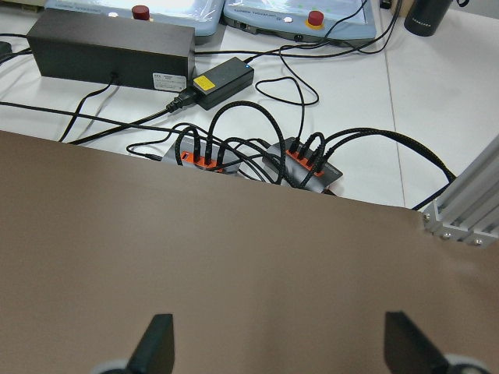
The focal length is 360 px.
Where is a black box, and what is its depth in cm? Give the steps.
Pixel: (76, 46)
Edge pixels: (106, 82), (115, 17)
Apparent span = √((115 − 106)² + (82 − 17)²) = 66 px
Physical span ≈ 9.5 cm
Distance from the camera = focal length × physical span ÷ apparent span = 360 × 9.5 ÷ 66 = 51.8 cm
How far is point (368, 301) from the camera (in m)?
0.329
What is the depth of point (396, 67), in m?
0.684
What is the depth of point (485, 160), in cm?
30.8
